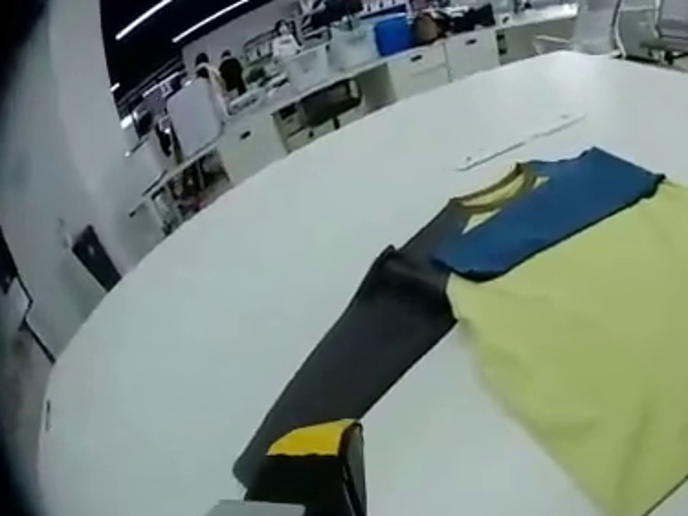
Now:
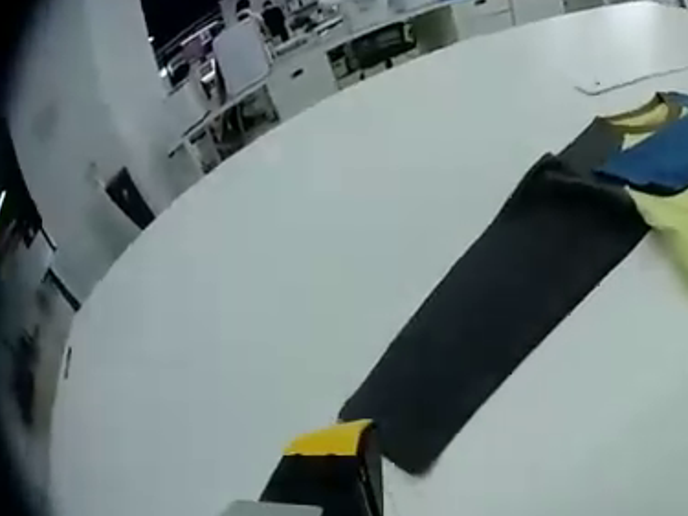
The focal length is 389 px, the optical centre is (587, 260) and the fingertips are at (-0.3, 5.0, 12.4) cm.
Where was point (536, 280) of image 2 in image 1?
[363, 367]
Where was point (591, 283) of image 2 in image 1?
[400, 373]
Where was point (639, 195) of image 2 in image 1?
[458, 283]
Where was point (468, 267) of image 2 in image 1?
[320, 355]
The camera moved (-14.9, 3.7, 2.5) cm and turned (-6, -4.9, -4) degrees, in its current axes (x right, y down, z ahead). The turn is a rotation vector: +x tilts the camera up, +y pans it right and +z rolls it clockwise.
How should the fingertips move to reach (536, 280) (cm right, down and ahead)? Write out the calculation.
In image 1: (363, 367)
Lens distortion: too large to triangulate
Estimated depth ≈ 31.6 cm
Right of the camera = (x - centre x) * depth / focal length = (536 - 587) * 31.6 / 389 = -4.1 cm
Down from the camera = (y - centre y) * depth / focal length = (280 - 260) * 31.6 / 389 = 1.6 cm
From the fingertips = (right, down, depth) - fingertips = (-4.1, 1.6, 31.6) - (-0.3, 5.0, 12.4) = (-3.8, -3.4, 19.2) cm
Between the fingers? no
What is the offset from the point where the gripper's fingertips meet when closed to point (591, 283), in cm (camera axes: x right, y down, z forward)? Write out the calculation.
In image 1: (400, 373)
Lens distortion: too large to triangulate
Estimated depth ≈ 30.9 cm
Right of the camera = (x - centre x) * depth / focal length = (591 - 587) * 30.9 / 389 = 0.3 cm
Down from the camera = (y - centre y) * depth / focal length = (283 - 260) * 30.9 / 389 = 1.8 cm
From the fingertips = (right, down, depth) - fingertips = (0.3, 1.8, 30.9) - (-0.3, 5.0, 12.4) = (0.6, -3.2, 18.5) cm
Between the fingers? no
